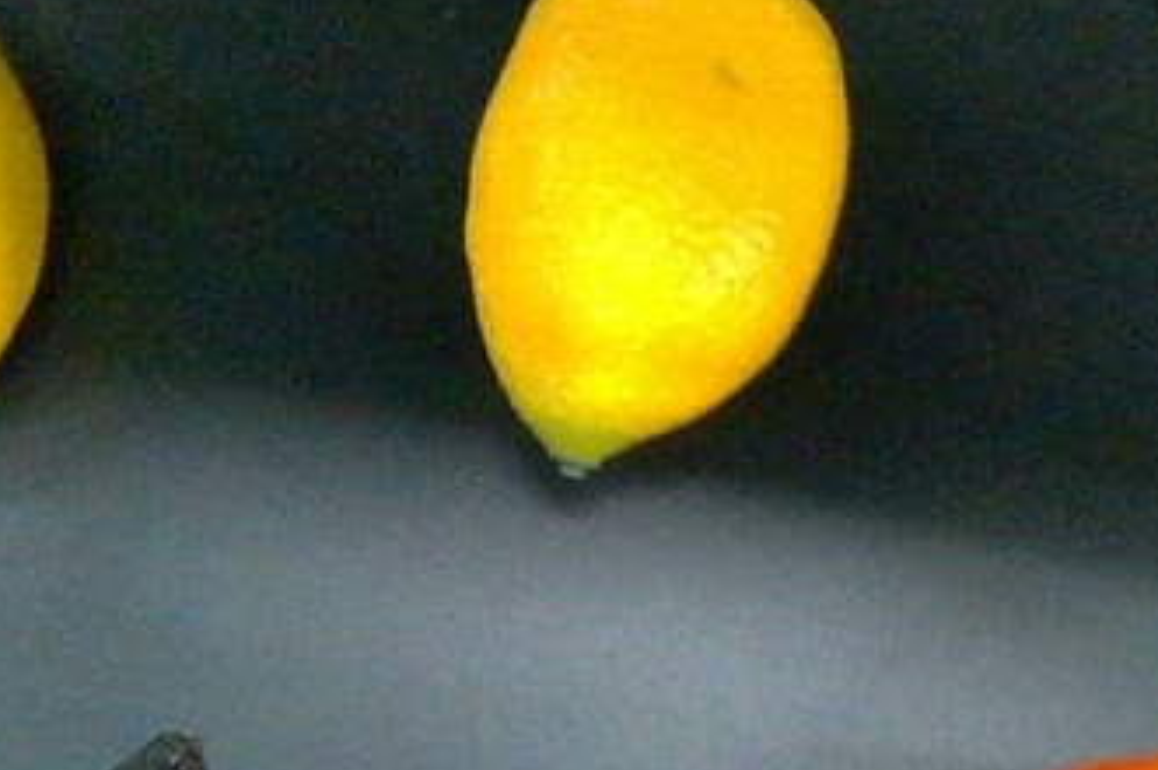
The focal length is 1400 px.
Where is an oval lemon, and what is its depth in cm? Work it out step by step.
Pixel: (655, 187)
Edges: (481, 132), (815, 275)
Apparent size = √((815 - 481)² + (275 - 132)²) = 363 px
Real size ≈ 5.7 cm
Depth = focal length × real size / apparent size = 1400 × 5.7 / 363 = 22.0 cm
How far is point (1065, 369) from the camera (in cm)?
26.4
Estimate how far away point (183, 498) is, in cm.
25.2
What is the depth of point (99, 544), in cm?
25.0
